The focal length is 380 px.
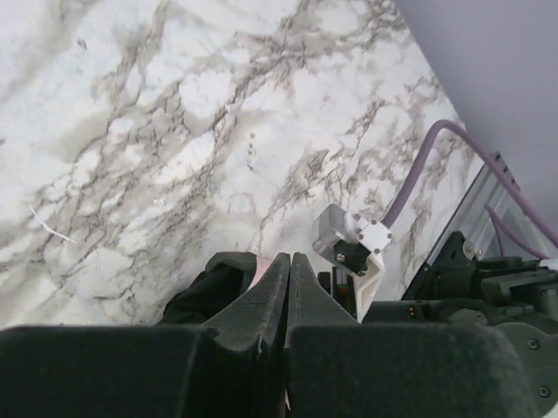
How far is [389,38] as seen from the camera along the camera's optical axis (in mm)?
561

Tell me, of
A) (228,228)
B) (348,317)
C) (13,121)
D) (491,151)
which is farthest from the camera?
(491,151)

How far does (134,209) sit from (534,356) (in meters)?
0.308

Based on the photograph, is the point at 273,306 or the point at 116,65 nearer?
the point at 273,306

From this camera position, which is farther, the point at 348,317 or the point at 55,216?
the point at 55,216

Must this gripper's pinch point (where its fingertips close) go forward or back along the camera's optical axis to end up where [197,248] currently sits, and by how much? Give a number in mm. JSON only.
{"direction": "forward", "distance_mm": 201}

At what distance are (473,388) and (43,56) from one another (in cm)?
37.5

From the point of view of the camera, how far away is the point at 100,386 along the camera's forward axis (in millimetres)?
32

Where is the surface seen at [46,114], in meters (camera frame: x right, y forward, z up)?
(-0.180, 0.308, 0.074)

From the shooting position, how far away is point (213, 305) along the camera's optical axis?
10.68 inches

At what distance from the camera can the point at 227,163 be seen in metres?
0.382

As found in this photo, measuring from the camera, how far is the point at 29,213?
0.290 m

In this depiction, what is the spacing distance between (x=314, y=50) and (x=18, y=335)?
0.489m

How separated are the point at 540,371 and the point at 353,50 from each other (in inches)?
17.35

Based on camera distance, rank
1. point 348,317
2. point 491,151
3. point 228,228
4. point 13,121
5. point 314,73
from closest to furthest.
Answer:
point 348,317 < point 13,121 < point 228,228 < point 314,73 < point 491,151

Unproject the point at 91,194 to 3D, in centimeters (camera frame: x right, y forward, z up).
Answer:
(-14.9, 31.4, 1.1)

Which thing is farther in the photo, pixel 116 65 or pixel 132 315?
pixel 116 65

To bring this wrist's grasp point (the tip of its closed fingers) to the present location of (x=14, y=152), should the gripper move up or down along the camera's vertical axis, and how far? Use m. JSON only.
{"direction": "up", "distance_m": 0.062}

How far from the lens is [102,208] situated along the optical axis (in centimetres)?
31.6

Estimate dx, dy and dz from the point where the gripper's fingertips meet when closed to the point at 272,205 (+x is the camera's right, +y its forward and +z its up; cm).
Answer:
(-1.1, 25.1, 2.5)

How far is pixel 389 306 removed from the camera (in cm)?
29.9

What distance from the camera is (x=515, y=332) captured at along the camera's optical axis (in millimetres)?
206

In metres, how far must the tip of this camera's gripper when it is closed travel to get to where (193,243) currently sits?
0.216

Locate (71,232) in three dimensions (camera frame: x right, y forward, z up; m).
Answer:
(-0.158, 0.302, -0.018)

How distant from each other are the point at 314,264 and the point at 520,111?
0.455 m

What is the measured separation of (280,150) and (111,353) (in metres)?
0.392

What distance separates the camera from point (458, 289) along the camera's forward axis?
45.9 centimetres
